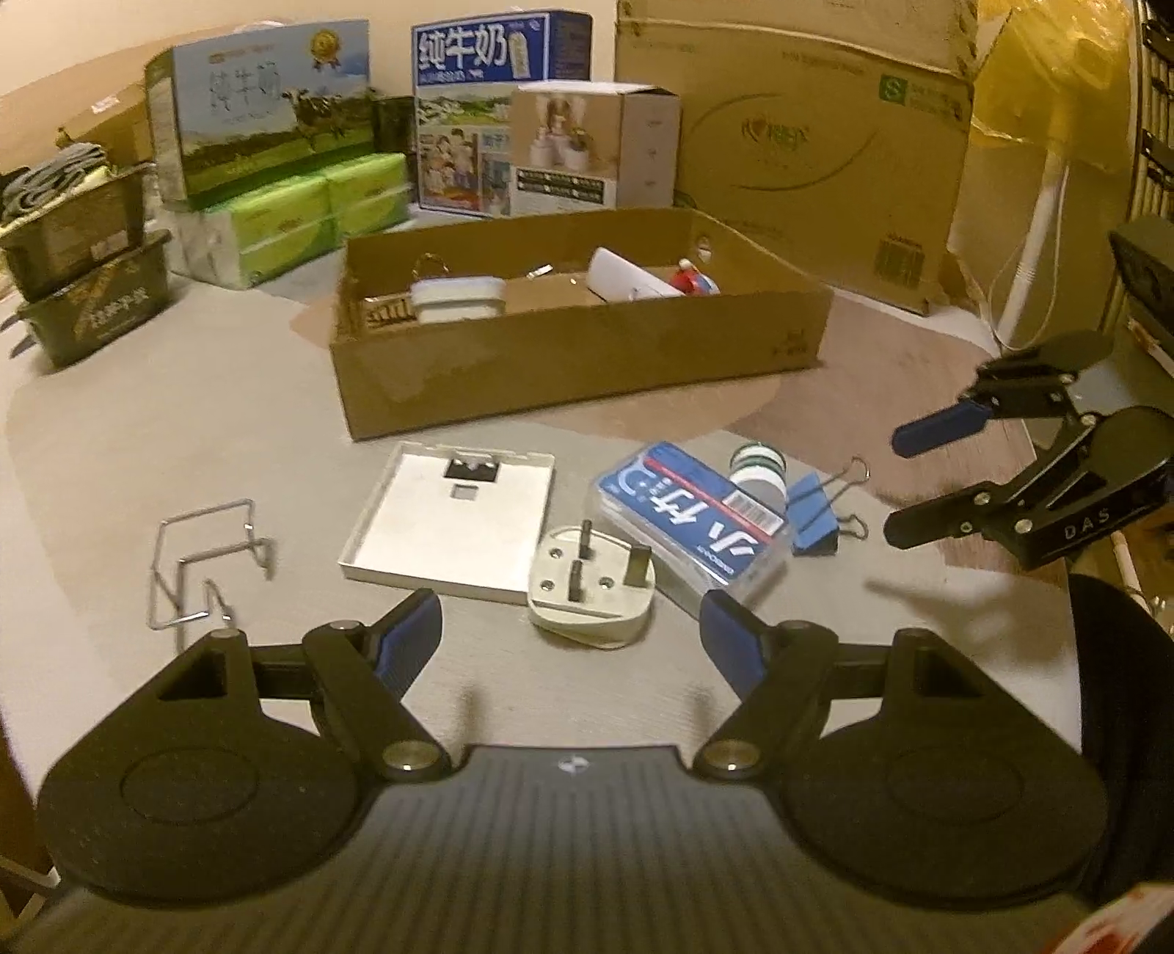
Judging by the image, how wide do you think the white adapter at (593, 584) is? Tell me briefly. About 50 mm.
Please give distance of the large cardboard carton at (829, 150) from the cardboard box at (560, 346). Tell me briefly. About 400 mm, straight-line.
